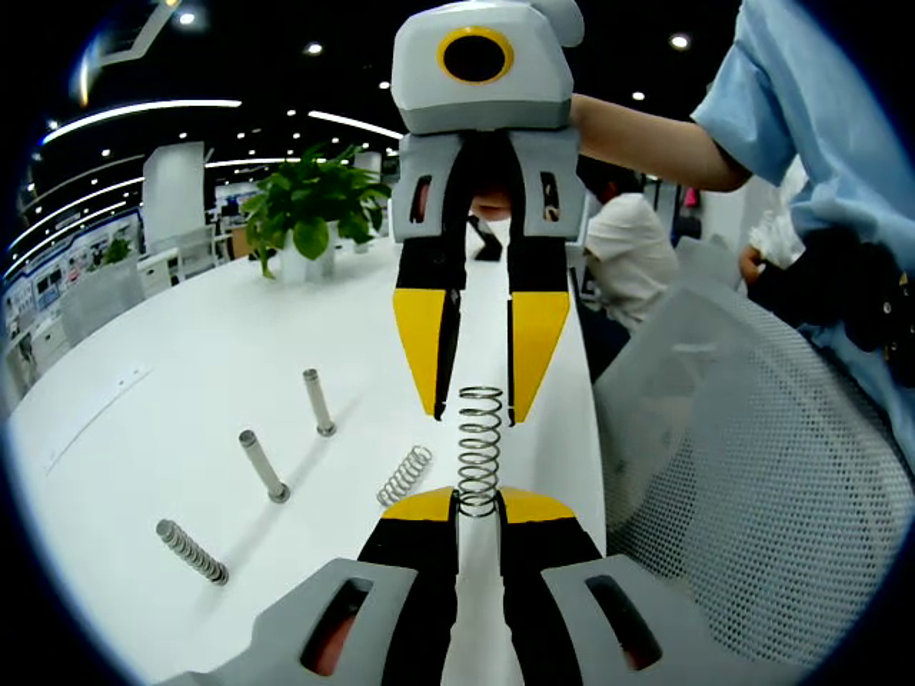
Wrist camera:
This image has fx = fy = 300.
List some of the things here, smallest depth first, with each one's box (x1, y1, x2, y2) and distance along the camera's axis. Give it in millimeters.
- metal pin: [239, 429, 290, 503], 159 mm
- metal pin: [303, 369, 336, 437], 225 mm
- green potted plant: [242, 144, 390, 279], 470 mm

